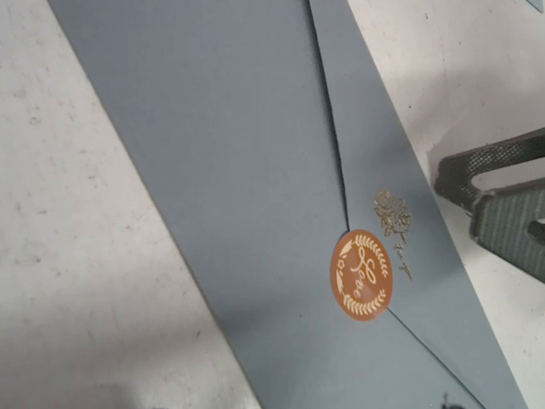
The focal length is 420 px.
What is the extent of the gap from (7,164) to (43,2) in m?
0.041

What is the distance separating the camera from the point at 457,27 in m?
0.224

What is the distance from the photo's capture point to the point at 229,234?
126 mm

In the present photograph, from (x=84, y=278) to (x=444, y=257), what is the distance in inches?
5.74

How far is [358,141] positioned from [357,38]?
0.146ft

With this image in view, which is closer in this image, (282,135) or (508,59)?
(282,135)

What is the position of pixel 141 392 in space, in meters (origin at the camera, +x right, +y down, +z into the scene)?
(-0.032, 0.043, 0.106)

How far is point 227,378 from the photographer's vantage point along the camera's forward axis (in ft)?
0.390

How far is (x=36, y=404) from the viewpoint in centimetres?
9.4

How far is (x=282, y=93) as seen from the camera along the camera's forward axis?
14.7 cm

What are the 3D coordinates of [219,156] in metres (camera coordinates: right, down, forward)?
(-0.016, -0.014, 0.128)

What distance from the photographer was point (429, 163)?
0.189m

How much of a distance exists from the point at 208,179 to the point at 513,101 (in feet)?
0.702

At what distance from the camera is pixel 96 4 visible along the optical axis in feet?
0.375

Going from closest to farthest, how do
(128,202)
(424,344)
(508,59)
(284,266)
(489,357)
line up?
1. (128,202)
2. (284,266)
3. (424,344)
4. (489,357)
5. (508,59)

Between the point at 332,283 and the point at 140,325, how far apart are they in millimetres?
66

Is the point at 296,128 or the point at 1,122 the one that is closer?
the point at 1,122

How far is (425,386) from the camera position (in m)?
0.164

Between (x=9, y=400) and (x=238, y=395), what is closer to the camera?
(x=9, y=400)

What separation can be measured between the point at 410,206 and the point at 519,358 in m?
0.097

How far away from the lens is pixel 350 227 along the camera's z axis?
0.154 meters

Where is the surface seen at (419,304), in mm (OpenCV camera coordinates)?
(60, 37, 169)

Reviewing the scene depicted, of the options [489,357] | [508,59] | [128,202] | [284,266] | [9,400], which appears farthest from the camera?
[508,59]
